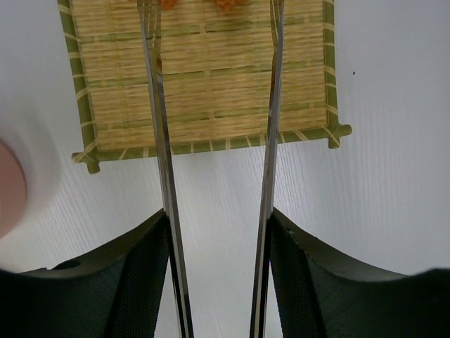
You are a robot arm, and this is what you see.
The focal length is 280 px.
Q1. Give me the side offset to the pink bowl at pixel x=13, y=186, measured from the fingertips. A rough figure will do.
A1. 7 inches left.

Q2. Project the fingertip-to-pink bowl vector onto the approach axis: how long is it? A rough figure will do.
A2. About 2 inches.

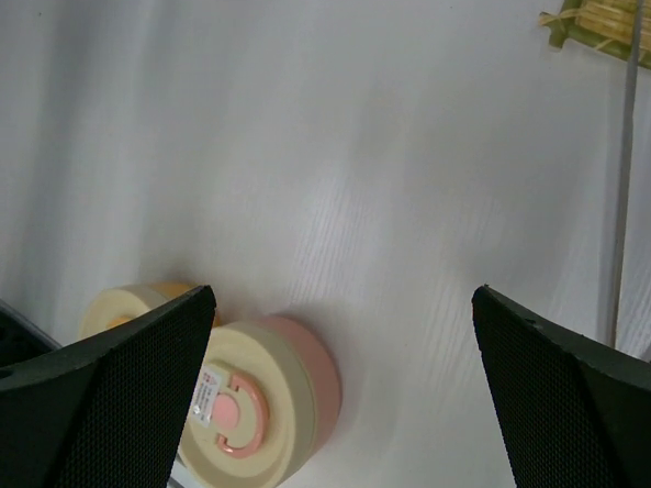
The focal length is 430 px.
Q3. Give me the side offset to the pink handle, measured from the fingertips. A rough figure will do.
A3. 3 inches left.

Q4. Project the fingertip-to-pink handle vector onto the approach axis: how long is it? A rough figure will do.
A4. About 1 inch.

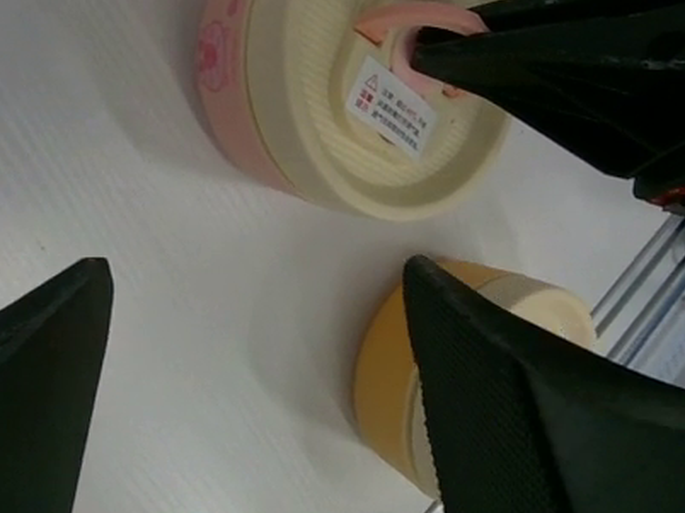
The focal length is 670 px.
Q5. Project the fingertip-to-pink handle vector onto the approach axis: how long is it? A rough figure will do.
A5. About 4 inches.

